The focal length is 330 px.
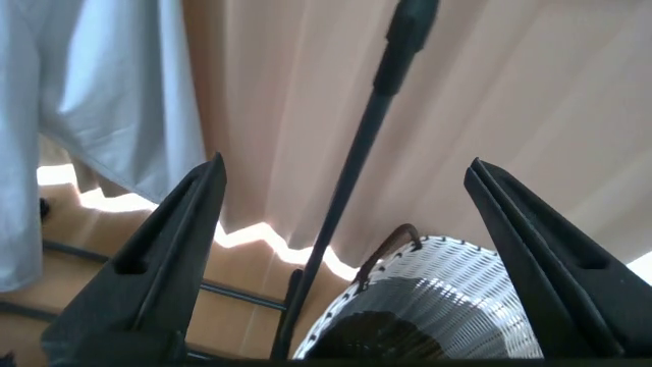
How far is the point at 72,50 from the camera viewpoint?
1.753 ft

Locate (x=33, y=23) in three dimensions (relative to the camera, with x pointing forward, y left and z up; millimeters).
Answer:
(508, 462, 255)

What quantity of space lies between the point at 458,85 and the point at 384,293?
42.6 centimetres

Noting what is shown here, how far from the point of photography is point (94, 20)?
0.498m

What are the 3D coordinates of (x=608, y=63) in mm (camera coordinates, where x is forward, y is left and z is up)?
(489, -429, 184)

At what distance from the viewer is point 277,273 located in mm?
863

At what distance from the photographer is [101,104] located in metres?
0.607

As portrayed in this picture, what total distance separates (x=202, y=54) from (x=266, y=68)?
0.106 meters

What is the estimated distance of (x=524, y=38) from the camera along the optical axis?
475mm

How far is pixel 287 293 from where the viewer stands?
0.834 m

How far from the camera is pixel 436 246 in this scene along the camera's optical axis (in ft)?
1.934

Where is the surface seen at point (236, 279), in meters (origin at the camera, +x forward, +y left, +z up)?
(0.822, 0.221, -0.238)

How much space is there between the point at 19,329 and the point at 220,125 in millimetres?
581

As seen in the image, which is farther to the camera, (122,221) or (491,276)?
(122,221)

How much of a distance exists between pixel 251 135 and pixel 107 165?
14.07 inches

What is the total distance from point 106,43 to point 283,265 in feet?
2.025

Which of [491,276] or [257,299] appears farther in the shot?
[257,299]

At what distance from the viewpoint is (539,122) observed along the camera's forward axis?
574mm

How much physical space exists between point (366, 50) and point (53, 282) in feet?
2.681

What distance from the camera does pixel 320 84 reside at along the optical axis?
0.553 metres
